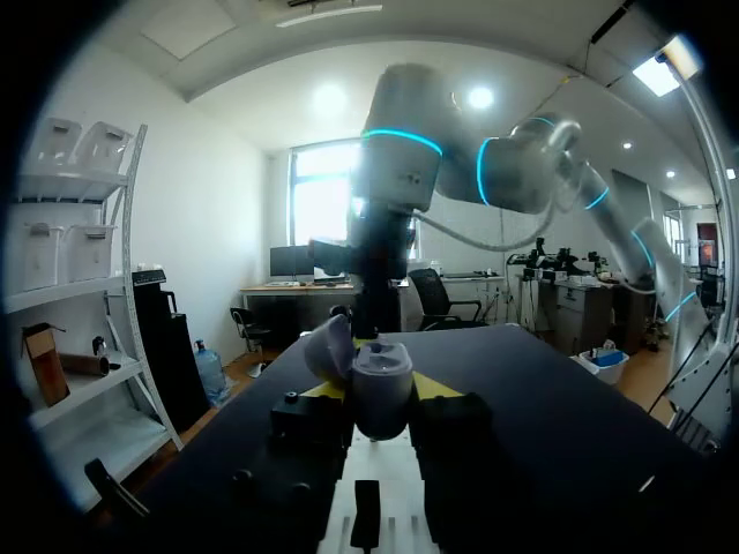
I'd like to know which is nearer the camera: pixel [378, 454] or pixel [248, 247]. Pixel [378, 454]
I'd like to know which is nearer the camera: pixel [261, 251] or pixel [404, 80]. Pixel [404, 80]
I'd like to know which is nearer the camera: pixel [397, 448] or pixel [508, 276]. Pixel [397, 448]
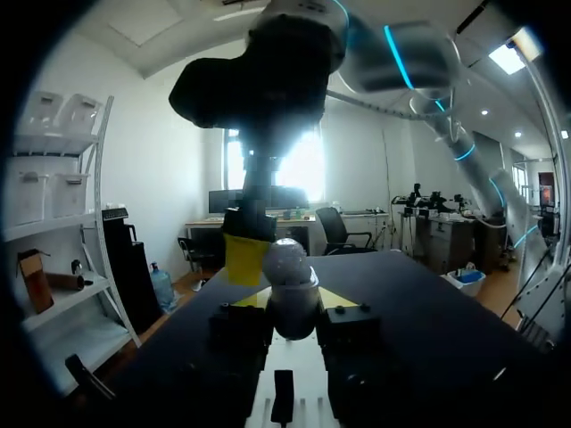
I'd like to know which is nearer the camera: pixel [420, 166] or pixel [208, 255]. Pixel [208, 255]
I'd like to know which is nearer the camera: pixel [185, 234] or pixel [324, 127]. Pixel [185, 234]
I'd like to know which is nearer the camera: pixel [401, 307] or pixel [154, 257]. Pixel [401, 307]
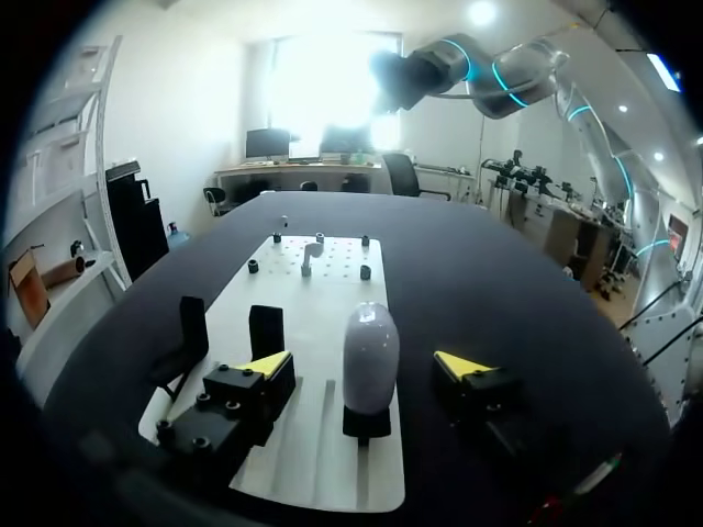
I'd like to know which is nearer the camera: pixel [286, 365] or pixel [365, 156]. Pixel [286, 365]
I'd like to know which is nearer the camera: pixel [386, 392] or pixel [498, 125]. Pixel [386, 392]
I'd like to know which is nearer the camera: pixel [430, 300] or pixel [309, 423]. Pixel [309, 423]
